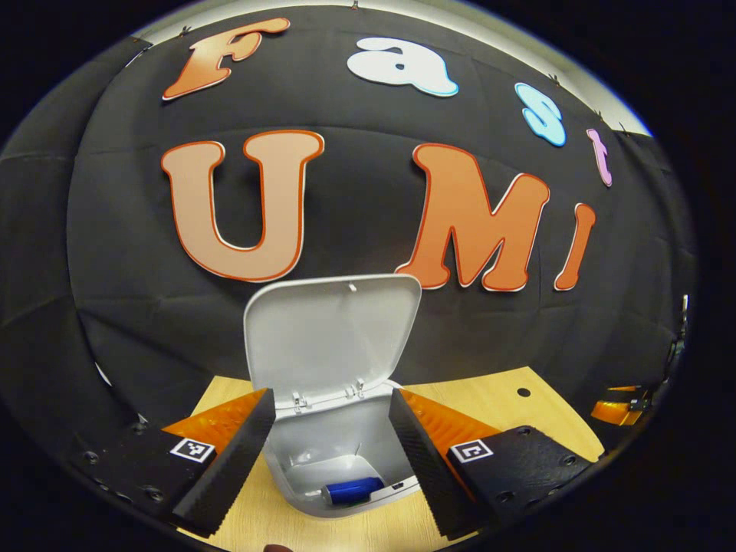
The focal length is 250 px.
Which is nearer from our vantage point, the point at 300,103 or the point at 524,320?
the point at 300,103

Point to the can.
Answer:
(351, 491)

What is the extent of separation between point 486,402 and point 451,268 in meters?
0.547

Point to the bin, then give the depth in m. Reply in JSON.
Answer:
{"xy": [338, 452], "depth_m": 0.406}

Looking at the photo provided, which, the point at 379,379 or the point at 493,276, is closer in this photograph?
the point at 379,379

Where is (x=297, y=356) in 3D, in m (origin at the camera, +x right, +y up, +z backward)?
(-0.074, -0.100, -0.243)

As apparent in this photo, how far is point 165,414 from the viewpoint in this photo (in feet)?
1.608

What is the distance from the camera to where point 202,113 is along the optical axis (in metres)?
0.284

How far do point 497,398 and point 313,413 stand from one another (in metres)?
0.673

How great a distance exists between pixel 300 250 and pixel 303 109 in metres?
0.301

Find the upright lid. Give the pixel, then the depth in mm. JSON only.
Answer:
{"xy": [333, 337], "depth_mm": 258}

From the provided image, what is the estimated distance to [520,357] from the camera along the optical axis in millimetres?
733

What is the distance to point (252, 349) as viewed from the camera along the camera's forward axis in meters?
0.206

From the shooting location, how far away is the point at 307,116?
1.097 ft

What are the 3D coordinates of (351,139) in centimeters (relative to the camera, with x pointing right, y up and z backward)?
(-1.8, 26.7, -35.9)

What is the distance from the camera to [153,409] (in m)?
0.455

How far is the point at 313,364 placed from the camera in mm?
261

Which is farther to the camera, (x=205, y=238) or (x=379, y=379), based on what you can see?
(x=205, y=238)

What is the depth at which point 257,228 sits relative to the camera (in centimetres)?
39.5

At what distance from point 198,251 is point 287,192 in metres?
0.239
